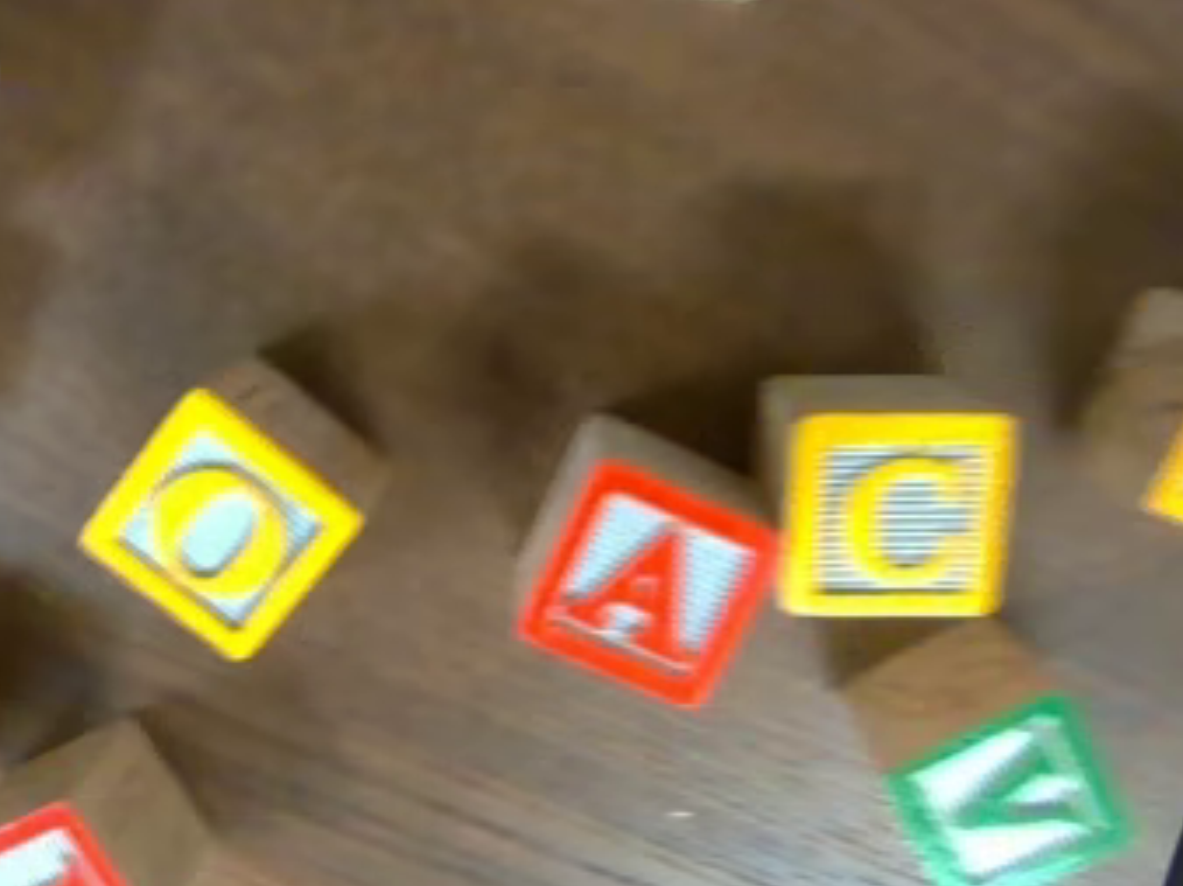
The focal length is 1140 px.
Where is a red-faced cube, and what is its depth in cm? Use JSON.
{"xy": [645, 565], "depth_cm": 16.2}
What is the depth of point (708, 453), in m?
0.188
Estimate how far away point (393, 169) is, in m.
0.177
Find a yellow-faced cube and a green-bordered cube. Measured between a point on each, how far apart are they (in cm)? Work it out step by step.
Yellow-faced cube: pixel (887, 446), depth ≈ 15.7 cm
Green-bordered cube: pixel (1009, 807), depth ≈ 17.1 cm
Gap in the image plane ≈ 5.9 cm
Depth gap = 17.1 - 15.7 = 1.4 cm
Distance = √(gap in the image plane² + depth gap²) = √(5.9² + 1.4²) = 6.1 cm
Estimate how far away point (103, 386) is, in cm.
18.8
